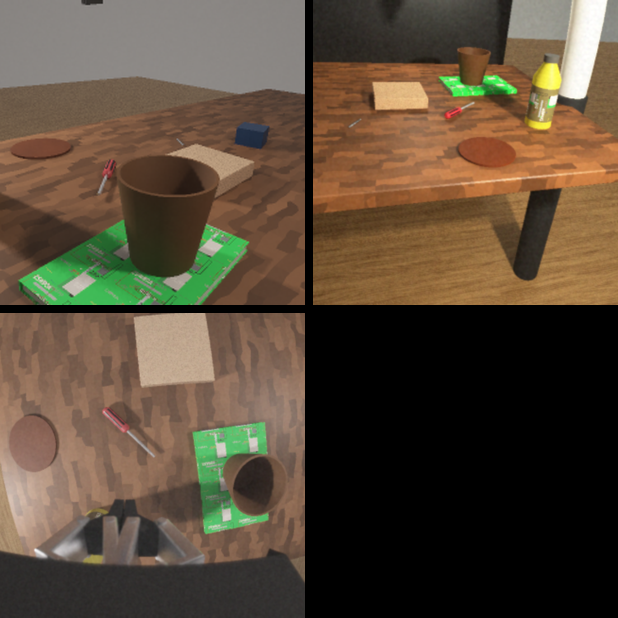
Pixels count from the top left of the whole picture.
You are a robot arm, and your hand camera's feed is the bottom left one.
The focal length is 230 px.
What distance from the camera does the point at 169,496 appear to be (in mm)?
381

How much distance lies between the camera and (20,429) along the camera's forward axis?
1.167 ft

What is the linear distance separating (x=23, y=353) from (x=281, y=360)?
0.462 meters

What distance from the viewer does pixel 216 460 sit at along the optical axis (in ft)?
1.166

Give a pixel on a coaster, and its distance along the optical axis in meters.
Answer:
(32,443), 0.361 meters

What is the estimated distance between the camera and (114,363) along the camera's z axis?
335 millimetres

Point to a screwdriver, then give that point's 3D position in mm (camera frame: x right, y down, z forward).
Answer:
[122,426], at (-46, -61, 343)

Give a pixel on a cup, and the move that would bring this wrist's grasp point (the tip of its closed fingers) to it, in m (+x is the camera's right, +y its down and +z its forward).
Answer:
[255,482], offset (0.188, -0.001, 0.209)

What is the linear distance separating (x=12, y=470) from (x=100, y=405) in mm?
216

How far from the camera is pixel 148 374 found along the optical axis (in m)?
0.315

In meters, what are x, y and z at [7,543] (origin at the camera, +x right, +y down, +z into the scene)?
(-0.919, 0.495, 1.171)

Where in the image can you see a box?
[174, 350]

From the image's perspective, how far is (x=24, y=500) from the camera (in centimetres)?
39.0

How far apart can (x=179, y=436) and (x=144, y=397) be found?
0.278 feet

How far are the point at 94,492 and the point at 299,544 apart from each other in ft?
1.463

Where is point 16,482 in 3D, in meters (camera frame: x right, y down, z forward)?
(-0.264, 0.034, 0.382)

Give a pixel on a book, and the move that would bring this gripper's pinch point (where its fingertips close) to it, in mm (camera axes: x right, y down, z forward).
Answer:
(212, 467), offset (114, -26, 220)

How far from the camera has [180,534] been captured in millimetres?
101

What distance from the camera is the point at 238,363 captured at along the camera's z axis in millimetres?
330
